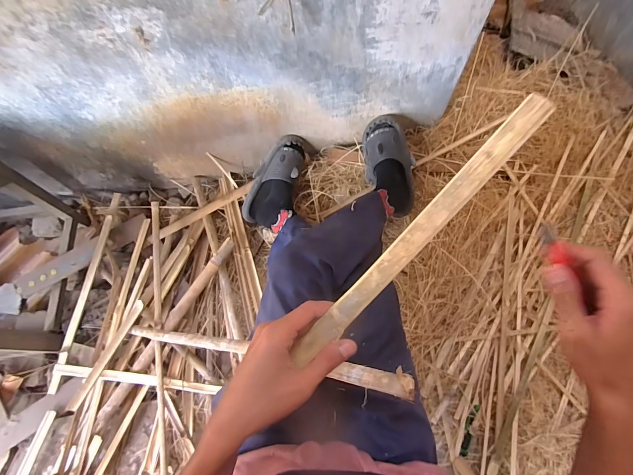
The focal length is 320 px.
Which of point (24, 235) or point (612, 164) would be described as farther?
point (24, 235)

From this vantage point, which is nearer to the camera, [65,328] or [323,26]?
[323,26]

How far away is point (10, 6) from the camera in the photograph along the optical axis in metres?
0.557

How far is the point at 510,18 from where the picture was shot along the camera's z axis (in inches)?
46.82

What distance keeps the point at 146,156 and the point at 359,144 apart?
2.068ft

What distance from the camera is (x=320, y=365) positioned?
316 mm

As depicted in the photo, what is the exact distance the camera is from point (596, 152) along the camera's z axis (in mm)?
979

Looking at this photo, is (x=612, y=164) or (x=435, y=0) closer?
(x=435, y=0)

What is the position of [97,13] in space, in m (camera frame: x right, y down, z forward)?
(-0.383, -0.391, 0.588)

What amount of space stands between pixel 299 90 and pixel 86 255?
0.798 meters

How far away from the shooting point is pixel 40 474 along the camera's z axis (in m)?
0.828

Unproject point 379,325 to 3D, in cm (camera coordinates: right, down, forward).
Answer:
(11.9, 16.8, 60.8)

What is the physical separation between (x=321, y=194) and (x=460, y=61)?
1.633ft

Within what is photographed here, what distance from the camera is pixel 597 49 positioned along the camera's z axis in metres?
1.167

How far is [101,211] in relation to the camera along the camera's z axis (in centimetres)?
101.9

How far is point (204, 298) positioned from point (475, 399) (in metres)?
0.787

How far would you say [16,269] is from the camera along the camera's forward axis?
40.93 inches

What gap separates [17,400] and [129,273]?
0.426 metres

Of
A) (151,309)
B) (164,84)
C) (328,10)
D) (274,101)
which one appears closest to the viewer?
(328,10)

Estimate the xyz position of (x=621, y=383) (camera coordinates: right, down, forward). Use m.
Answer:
(0.272, 0.130, 0.279)

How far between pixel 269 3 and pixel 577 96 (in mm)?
951

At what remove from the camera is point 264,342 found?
31.0 centimetres

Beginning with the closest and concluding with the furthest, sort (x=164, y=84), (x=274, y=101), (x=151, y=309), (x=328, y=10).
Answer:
1. (x=328, y=10)
2. (x=164, y=84)
3. (x=274, y=101)
4. (x=151, y=309)
